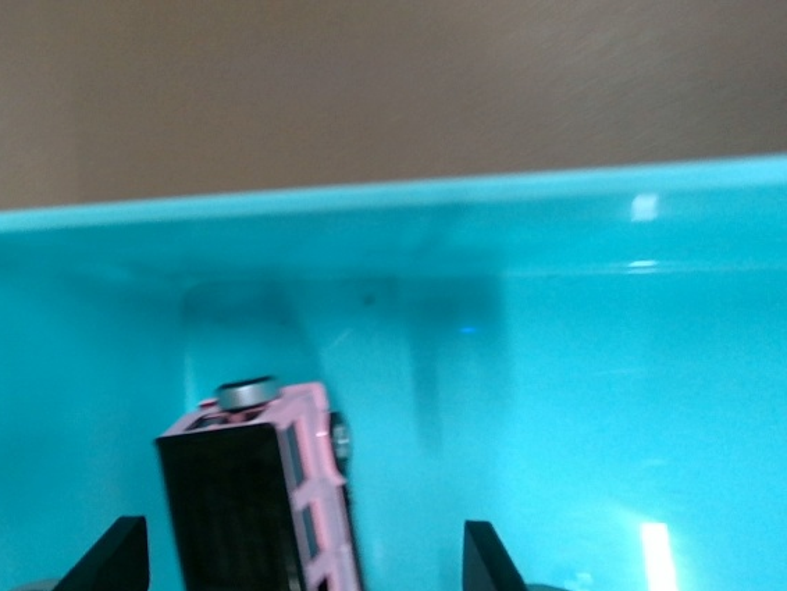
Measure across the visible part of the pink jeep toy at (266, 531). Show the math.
True span ≈ 5.5 cm
Edges: (178, 547), (348, 517)
Span in the image = √((348 - 178)² + (547 - 517)²) = 173 px
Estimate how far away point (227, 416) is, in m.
0.166
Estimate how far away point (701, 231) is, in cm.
13.3
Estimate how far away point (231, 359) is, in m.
0.196
